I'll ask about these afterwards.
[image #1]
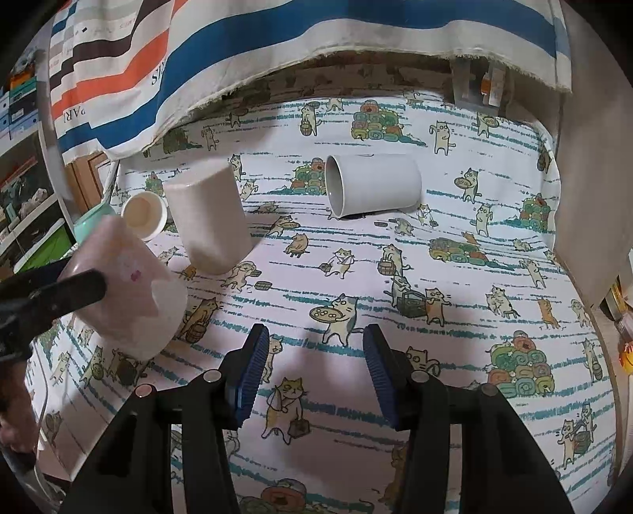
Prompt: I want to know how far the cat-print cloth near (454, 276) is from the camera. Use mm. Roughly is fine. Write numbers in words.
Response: two hundred sixteen millimetres

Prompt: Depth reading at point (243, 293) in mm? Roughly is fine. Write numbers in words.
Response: two hundred nineteen millimetres

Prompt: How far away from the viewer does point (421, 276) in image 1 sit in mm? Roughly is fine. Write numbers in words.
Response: two hundred twenty millimetres

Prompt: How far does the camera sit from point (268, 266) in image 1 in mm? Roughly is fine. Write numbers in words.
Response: two hundred forty-seven millimetres

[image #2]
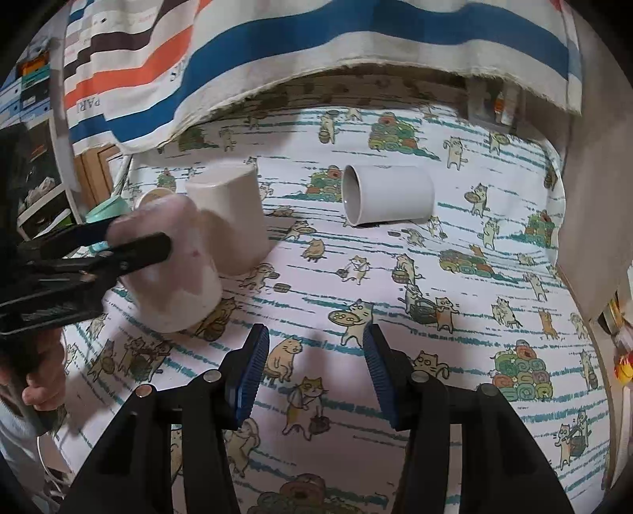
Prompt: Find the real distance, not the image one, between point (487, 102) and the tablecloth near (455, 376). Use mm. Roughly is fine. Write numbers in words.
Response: three hundred fifty-four millimetres

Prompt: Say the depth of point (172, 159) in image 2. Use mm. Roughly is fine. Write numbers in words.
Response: four hundred forty-one millimetres

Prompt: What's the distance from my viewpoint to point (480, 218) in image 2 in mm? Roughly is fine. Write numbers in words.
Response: three hundred fourteen millimetres

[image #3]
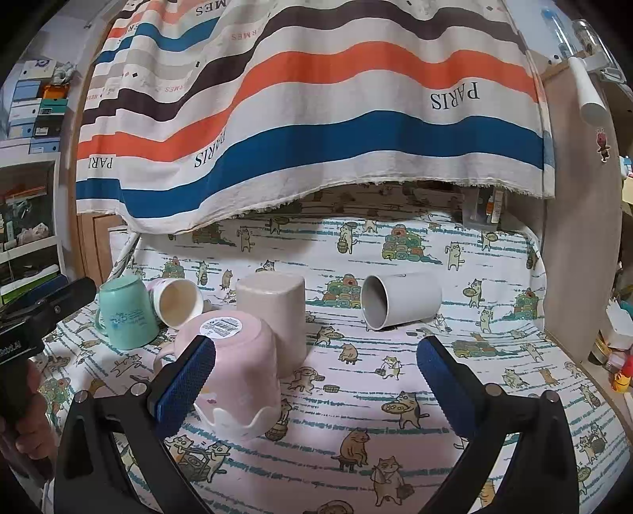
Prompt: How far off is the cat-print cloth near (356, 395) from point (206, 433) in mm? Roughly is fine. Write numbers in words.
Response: one hundred fifty millimetres

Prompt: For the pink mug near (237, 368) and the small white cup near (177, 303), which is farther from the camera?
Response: the small white cup

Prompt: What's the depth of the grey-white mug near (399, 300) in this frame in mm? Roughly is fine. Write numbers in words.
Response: three hundred seventeen millimetres

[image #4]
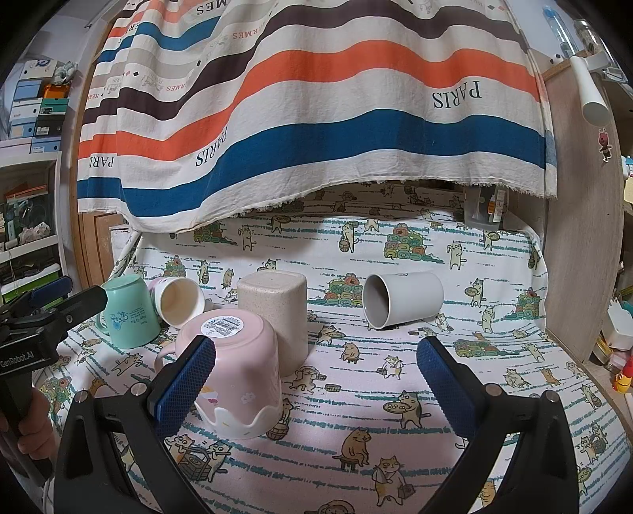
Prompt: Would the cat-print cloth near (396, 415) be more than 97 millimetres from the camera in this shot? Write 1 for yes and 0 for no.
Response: 1

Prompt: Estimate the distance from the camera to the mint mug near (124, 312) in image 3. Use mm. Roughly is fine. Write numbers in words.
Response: two hundred forty-eight millimetres

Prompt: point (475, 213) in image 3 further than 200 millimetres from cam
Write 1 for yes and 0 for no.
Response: 1

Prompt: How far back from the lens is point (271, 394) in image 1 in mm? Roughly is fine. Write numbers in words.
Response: one hundred forty-three millimetres

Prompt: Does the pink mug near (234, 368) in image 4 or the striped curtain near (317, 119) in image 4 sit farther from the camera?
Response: the striped curtain

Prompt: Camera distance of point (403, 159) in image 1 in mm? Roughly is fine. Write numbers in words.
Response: two hundred seventy-six millimetres

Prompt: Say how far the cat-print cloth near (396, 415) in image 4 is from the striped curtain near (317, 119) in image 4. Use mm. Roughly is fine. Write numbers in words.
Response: four hundred eight millimetres

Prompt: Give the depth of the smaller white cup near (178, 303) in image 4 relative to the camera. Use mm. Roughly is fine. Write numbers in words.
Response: three hundred forty-three millimetres

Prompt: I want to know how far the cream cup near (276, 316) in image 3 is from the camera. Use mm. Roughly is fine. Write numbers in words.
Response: two hundred twenty-eight millimetres

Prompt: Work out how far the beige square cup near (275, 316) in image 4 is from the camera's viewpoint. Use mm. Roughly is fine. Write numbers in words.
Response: two hundred twenty-eight millimetres

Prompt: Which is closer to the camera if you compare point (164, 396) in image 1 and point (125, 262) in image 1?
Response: point (164, 396) in image 1

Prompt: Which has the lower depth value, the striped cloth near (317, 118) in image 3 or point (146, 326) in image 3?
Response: point (146, 326) in image 3

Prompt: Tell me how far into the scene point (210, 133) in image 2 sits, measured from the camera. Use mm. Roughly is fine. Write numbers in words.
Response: three hundred ninety millimetres

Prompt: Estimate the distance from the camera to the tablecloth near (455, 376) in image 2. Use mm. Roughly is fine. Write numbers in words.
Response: one hundred fifty-one millimetres

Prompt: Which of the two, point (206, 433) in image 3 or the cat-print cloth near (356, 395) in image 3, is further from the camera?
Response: the cat-print cloth near (356, 395) in image 3

